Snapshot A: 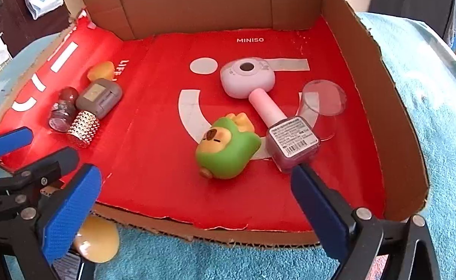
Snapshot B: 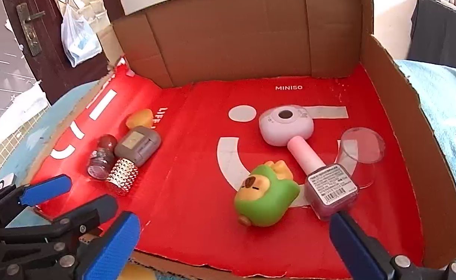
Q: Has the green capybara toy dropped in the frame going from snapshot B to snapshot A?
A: No.
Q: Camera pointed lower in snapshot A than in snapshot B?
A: Yes.
